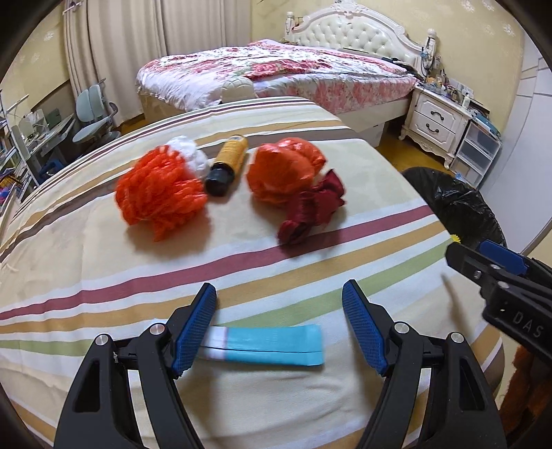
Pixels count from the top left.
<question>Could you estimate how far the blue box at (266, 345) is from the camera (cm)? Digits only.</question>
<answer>9.5</answer>
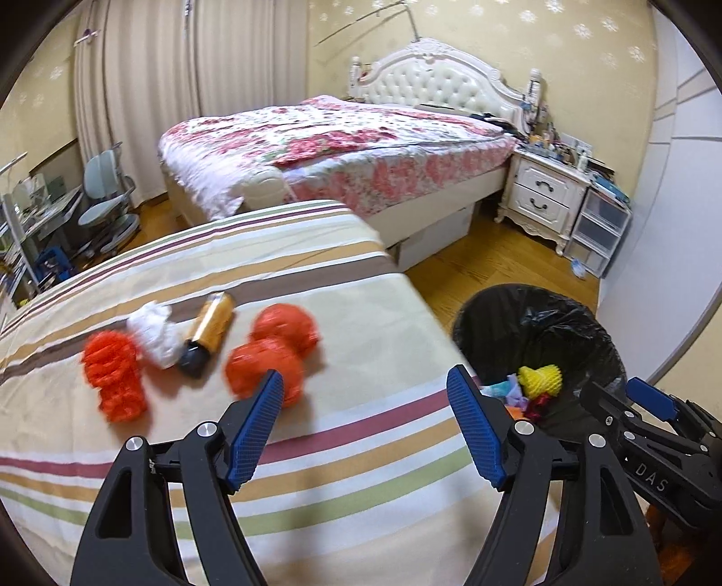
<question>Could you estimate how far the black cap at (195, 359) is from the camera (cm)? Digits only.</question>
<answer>16.0</answer>
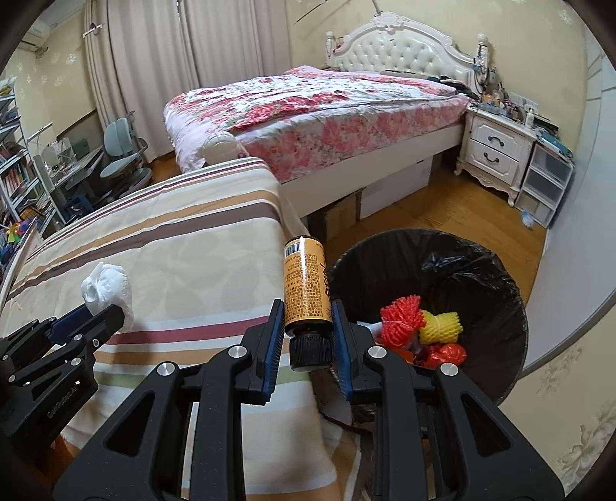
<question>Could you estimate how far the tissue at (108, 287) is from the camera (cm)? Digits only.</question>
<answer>12.1</answer>
